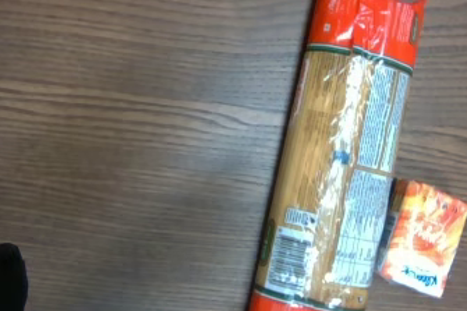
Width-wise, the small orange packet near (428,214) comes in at 5.6 cm.
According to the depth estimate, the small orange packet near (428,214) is 33.3 cm from the camera.
